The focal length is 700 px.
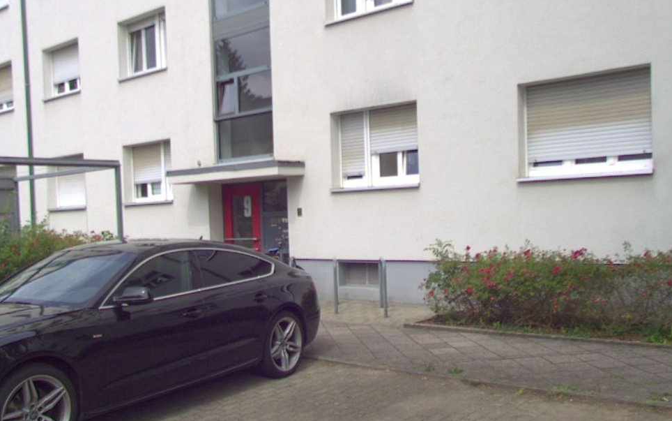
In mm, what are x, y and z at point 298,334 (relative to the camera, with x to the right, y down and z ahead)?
(-378, 1208, 6932)

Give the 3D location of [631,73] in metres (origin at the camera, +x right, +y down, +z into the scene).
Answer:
(3.75, -1.69, 9.21)

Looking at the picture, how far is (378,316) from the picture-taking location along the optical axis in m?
10.7

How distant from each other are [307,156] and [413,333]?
4.48m

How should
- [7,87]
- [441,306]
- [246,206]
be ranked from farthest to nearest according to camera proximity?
1. [7,87]
2. [246,206]
3. [441,306]

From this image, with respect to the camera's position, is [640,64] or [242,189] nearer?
[640,64]

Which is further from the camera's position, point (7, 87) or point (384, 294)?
point (7, 87)

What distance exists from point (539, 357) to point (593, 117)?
3837 millimetres

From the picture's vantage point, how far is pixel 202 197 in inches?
557

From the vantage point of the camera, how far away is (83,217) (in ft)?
55.3

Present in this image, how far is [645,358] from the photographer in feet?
23.5

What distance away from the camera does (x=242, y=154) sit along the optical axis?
15.0 meters

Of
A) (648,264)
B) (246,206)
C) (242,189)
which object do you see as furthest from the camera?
(246,206)

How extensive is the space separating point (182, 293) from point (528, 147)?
6274 mm

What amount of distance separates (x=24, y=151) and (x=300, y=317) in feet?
47.3

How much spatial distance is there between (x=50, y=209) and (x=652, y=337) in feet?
49.2

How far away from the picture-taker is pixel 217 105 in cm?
1396

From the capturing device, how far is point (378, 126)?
11882mm

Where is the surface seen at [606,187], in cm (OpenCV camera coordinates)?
(352, -29, 937)

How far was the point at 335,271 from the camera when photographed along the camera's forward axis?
10605 millimetres

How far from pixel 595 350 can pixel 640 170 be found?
2.92 m

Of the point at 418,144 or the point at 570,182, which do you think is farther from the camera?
the point at 418,144

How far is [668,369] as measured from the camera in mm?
6657
